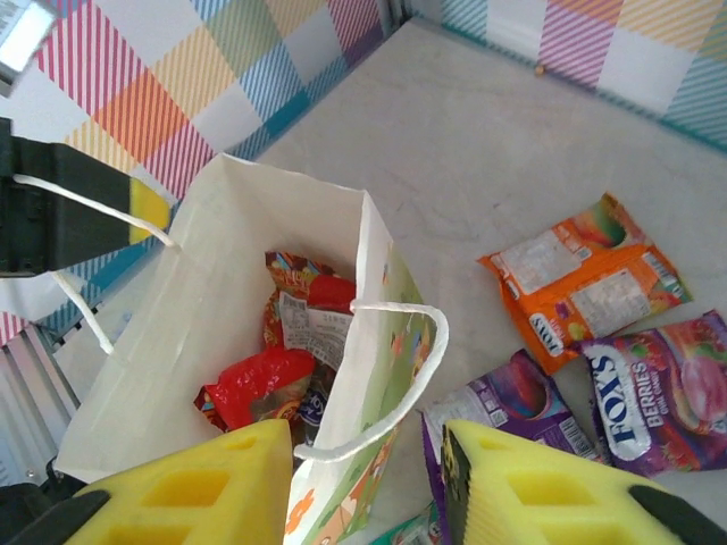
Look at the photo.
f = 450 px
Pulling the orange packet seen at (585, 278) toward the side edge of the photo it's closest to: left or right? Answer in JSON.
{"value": "right"}
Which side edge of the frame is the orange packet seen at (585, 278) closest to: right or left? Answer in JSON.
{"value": "right"}
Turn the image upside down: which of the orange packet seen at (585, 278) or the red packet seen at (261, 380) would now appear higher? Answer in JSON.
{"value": "the red packet"}
